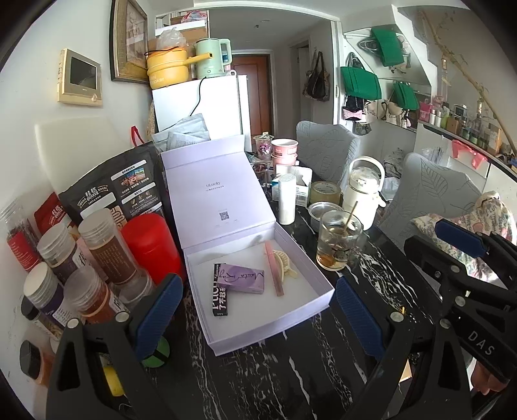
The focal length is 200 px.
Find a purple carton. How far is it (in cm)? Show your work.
Location: (240, 278)
Edges: (236, 292), (241, 266)
Size in the image = sqrt((241 - 236)^2 + (292 - 266)^2) = 26 px
Physical size ≈ 5.2 cm
Depth = focal length * physical size / size in the image = 200 * 5.2 / 26 = 40.0 cm
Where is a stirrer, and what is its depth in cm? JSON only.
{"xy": [350, 214], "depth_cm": 38.0}
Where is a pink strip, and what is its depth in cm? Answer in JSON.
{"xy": [274, 273], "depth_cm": 38.0}
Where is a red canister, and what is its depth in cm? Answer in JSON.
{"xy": [150, 248], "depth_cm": 29.9}
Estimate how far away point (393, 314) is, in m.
0.065
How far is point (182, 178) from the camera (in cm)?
46.7
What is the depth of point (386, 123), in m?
1.772
